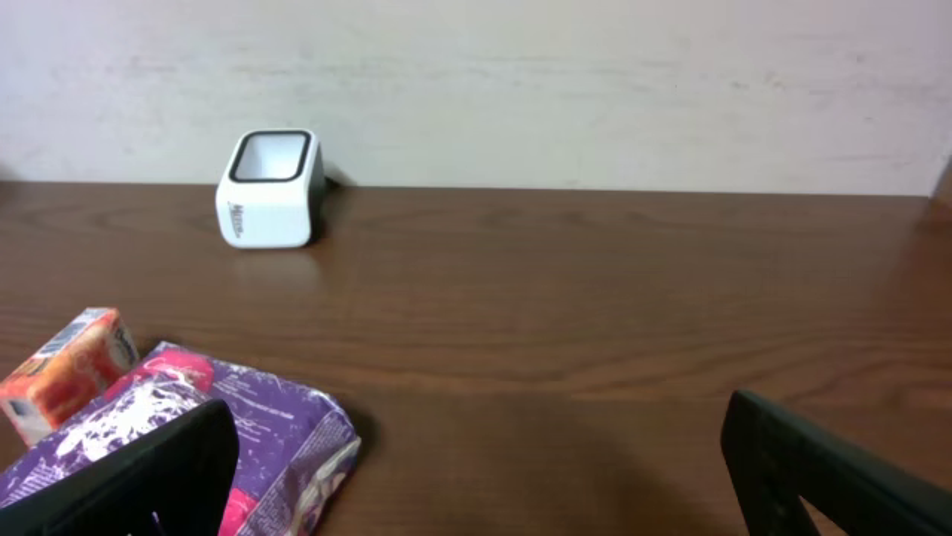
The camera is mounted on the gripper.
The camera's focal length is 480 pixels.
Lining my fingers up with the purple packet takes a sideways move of 3.1in to the left.
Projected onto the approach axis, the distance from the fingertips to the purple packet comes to 3.7in.
